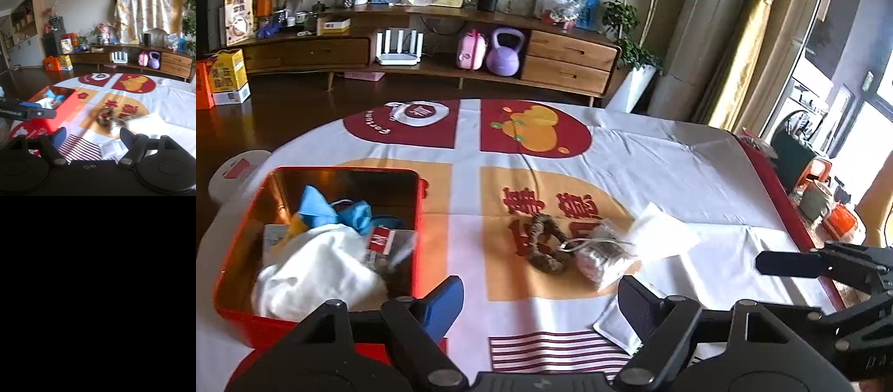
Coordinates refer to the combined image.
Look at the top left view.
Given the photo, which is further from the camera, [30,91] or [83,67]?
[83,67]

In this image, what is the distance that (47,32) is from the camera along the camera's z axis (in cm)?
212.6

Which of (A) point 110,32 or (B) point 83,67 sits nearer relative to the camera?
(A) point 110,32

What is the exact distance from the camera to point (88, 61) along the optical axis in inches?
80.43

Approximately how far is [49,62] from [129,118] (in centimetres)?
245.7

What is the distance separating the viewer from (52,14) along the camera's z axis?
1.98 meters

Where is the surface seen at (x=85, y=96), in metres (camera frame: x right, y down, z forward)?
(-0.056, -0.009, 0.515)

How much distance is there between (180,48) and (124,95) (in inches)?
65.59

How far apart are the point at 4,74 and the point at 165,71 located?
5.42 m

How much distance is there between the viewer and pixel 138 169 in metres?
0.05

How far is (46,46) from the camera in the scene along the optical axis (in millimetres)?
2279

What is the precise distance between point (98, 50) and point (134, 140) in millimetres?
1968

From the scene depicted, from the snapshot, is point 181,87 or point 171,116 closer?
point 171,116

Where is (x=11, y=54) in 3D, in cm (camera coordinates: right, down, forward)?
(-348.7, -185.0, 332.7)

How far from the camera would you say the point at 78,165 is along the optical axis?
5.2 cm

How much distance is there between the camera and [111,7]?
4.936 ft

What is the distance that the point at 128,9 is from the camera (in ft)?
4.42
